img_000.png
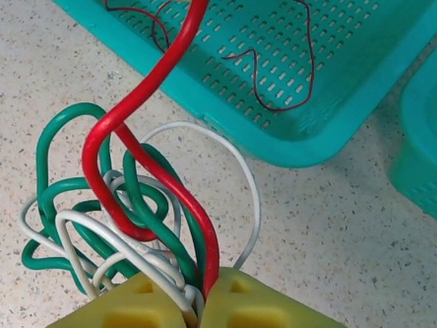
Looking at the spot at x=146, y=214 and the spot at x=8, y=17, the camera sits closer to the spot at x=146, y=214.
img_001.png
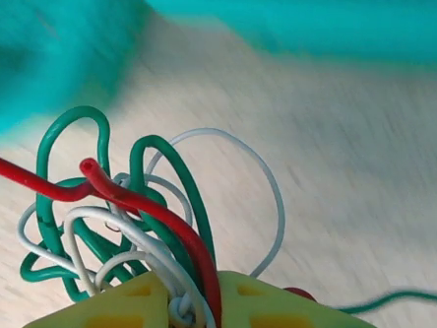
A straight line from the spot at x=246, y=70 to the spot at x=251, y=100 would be 2.0cm long.
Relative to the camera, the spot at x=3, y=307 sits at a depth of 22.7cm.
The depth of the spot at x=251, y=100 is 22.8cm.
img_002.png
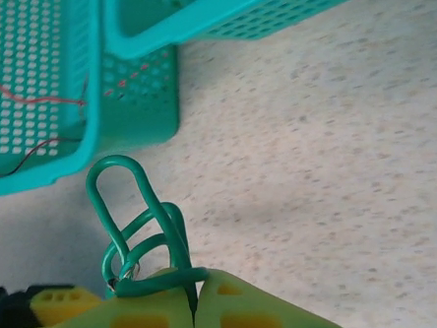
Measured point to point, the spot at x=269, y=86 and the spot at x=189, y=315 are 22.6cm apart.
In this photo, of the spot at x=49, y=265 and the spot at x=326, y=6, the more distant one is the spot at x=49, y=265.
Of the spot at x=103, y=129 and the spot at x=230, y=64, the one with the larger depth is the spot at x=230, y=64.
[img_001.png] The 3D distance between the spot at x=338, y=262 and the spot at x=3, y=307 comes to 19.6cm.
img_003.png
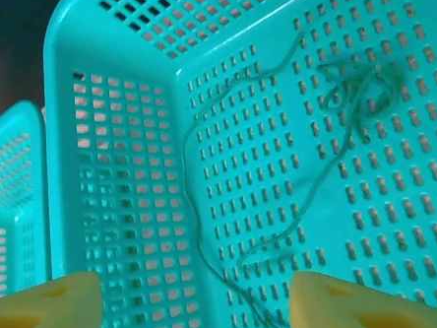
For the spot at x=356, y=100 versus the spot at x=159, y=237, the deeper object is the spot at x=159, y=237.
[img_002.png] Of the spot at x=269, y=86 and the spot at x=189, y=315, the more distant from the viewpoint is the spot at x=269, y=86.
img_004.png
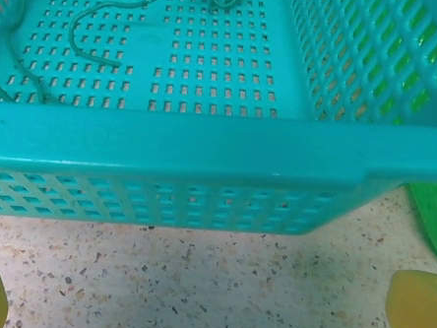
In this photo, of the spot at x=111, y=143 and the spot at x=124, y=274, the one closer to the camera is the spot at x=111, y=143.
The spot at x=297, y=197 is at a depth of 13.1cm.
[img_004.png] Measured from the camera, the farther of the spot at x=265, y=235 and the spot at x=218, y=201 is the spot at x=265, y=235.
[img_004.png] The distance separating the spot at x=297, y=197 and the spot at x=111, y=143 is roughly 7.3cm.
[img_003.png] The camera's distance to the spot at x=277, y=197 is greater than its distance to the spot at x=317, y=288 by 17.5cm.
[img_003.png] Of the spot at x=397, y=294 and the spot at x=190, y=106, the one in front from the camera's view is the spot at x=397, y=294.
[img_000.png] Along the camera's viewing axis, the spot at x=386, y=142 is 31.6cm out.
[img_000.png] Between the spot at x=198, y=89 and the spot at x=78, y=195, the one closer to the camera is the spot at x=198, y=89.
